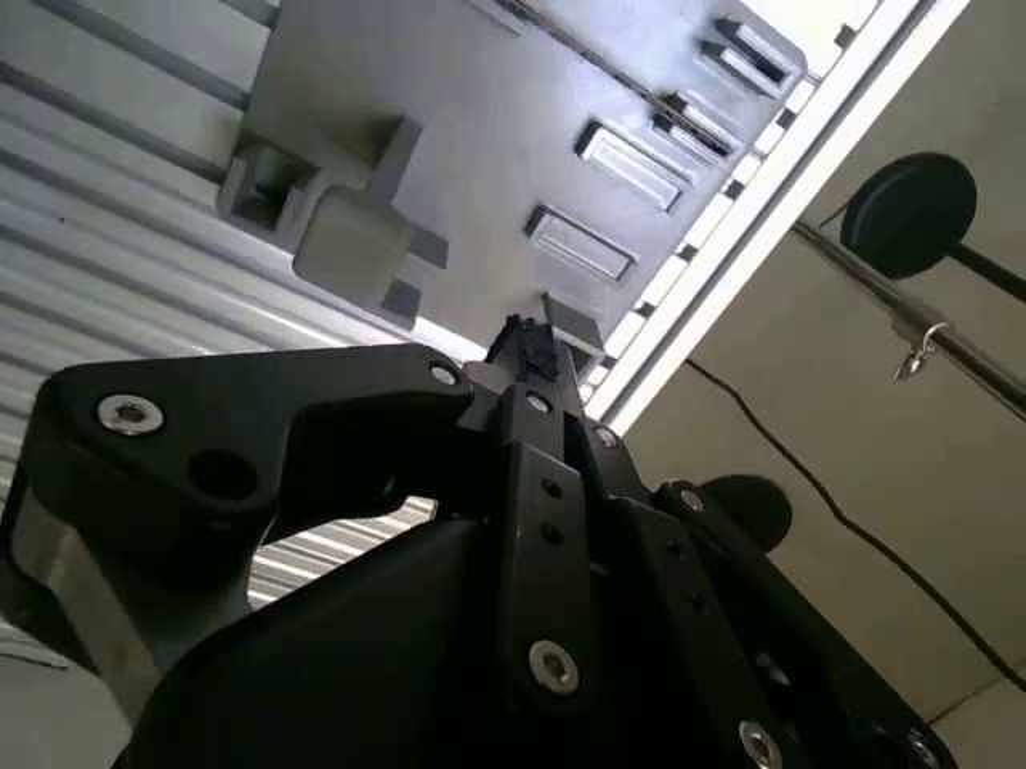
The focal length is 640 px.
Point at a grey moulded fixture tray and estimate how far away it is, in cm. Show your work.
Position in the image: (497, 159)
Edges: (253, 87), (711, 198)
Span in pixels = √((711 − 253)² + (198 − 87)²) = 471 px
True span ≈ 22.6 cm
Distance = focal length × true span / span in pixels = 640 × 22.6 / 471 = 30.7 cm
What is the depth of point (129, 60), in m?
0.28
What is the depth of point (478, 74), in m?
0.29
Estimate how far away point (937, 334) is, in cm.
46.8
